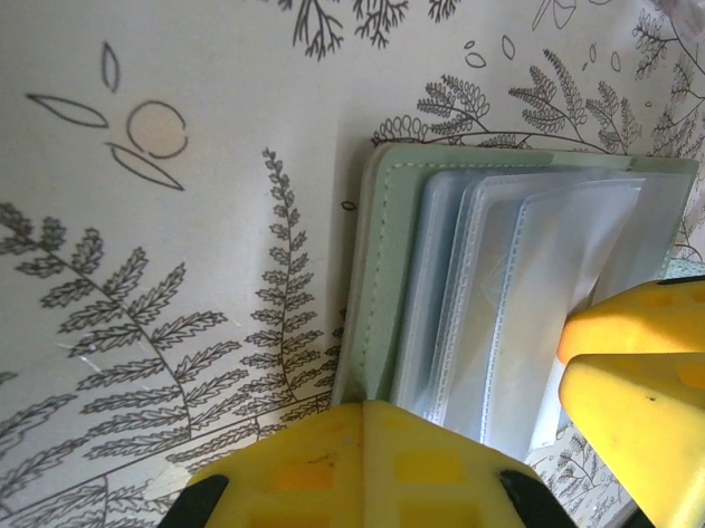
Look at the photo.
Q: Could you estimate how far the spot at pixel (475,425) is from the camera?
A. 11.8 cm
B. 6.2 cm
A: A
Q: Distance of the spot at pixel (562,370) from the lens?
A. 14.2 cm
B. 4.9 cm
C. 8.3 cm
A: A
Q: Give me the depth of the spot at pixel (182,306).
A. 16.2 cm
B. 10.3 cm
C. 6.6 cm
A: C
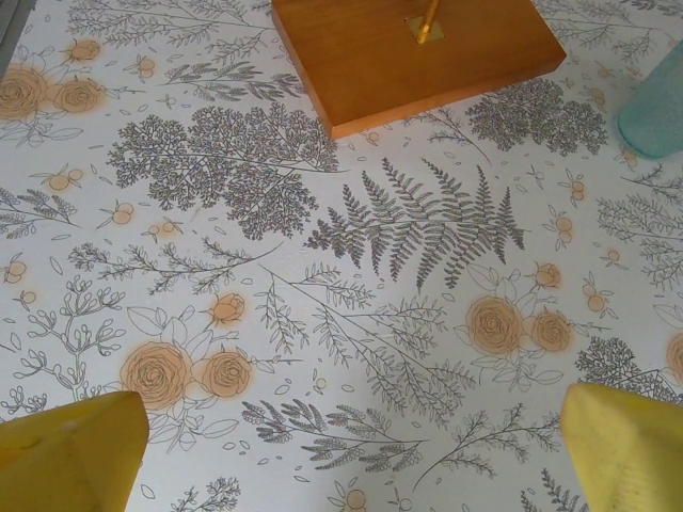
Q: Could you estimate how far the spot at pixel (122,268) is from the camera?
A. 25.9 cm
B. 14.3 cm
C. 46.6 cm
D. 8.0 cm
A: A
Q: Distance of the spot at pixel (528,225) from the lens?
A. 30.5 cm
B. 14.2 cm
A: A
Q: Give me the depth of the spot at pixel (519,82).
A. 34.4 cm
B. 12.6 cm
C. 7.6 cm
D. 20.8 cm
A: A
